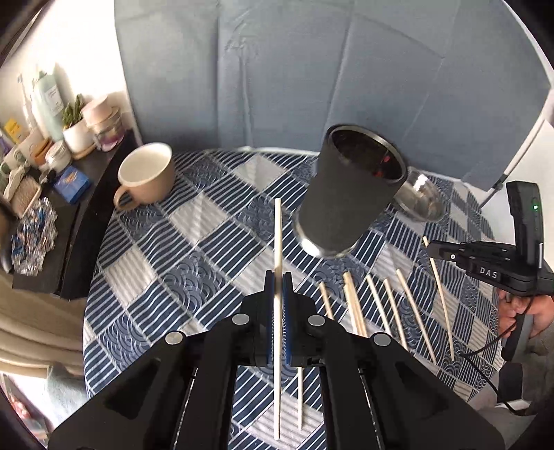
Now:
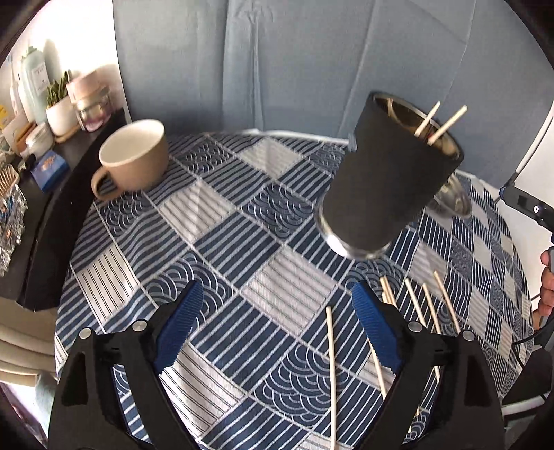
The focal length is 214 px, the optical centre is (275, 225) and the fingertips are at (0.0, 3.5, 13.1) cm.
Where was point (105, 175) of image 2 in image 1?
[125, 192]
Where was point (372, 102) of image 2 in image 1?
[328, 138]
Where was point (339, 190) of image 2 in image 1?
[307, 204]
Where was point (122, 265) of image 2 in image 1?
[141, 262]
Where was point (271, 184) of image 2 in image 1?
[258, 196]
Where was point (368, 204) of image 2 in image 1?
[328, 217]
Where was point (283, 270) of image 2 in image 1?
[264, 265]
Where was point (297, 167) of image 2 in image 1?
[281, 180]
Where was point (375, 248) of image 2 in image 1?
[342, 249]
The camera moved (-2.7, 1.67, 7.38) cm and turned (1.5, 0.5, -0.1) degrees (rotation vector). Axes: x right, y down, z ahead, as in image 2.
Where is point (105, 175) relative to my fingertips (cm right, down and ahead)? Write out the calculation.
Match in image 1: (125, 192)
Lens distortion: too large to triangulate
Depth ≈ 20.2 cm
Right of the camera ≈ -21.4 cm
Down from the camera ≈ -6.3 cm
Offset = (right, down, depth) - fingertips = (-21.4, -6.3, 20.2) - (0.0, 3.5, 13.1) = (-21.4, -9.8, 7.1) cm
Would the fingertips close on that exact spot? no
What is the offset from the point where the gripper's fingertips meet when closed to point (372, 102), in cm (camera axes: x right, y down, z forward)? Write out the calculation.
Match in image 1: (328, 138)
Lens distortion: too large to triangulate
Depth ≈ 14.4 cm
Right of the camera ≈ 8.1 cm
Down from the camera ≈ -10.2 cm
Offset = (right, down, depth) - fingertips = (8.1, -10.2, 14.4) - (0.0, 3.5, 13.1) = (8.1, -13.7, 1.3) cm
Would the fingertips close on that exact spot? no
